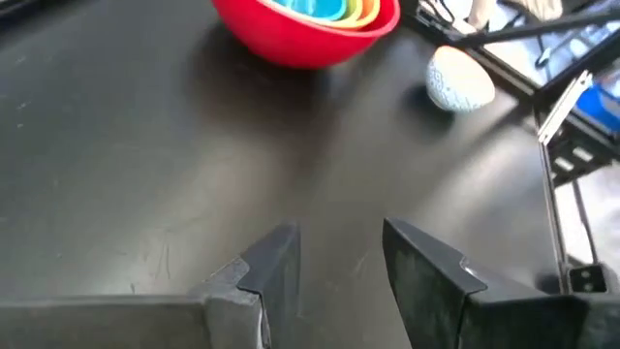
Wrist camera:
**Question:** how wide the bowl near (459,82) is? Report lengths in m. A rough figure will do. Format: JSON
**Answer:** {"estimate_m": 0.11}

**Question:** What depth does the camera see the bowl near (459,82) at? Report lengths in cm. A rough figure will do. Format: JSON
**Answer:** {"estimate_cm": 49}

